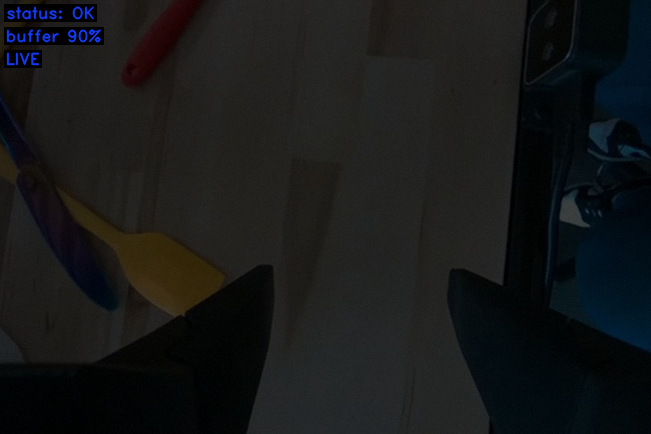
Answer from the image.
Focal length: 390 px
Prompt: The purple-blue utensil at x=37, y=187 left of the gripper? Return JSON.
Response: {"answer": true}

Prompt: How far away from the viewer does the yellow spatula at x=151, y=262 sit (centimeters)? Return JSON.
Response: {"answer_cm": 23.7}

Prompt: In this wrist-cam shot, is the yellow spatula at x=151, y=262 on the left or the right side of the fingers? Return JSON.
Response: {"answer": "left"}

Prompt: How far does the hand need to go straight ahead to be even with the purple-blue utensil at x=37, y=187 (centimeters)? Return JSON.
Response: {"answer_cm": 13.8}

